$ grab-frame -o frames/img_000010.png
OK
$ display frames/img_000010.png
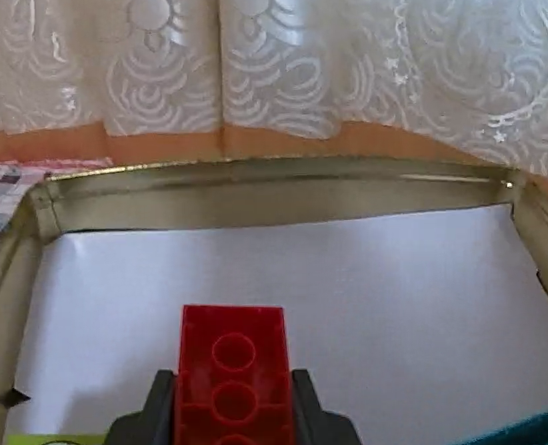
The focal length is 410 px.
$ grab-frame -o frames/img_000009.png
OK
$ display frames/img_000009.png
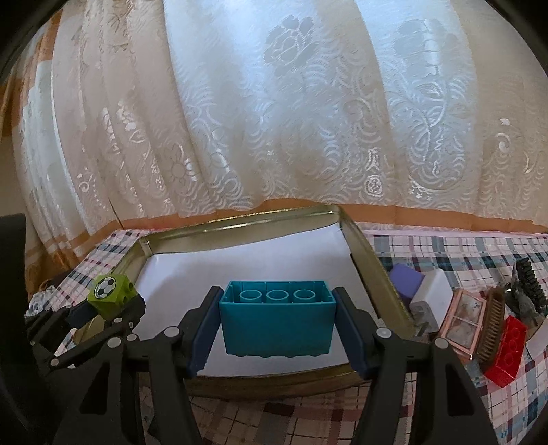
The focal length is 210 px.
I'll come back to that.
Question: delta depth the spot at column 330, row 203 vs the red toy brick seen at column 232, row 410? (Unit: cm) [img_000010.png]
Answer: 12.9cm

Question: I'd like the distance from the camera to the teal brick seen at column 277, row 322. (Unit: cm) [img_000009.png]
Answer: 10.4cm

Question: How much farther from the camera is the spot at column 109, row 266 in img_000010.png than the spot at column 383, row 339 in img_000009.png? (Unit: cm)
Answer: 12.4cm

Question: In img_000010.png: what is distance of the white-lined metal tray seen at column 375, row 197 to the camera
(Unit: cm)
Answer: 23.3cm

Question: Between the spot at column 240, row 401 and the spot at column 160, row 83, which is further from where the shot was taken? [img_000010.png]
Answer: the spot at column 160, row 83

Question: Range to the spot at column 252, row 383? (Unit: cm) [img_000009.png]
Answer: 9.7cm

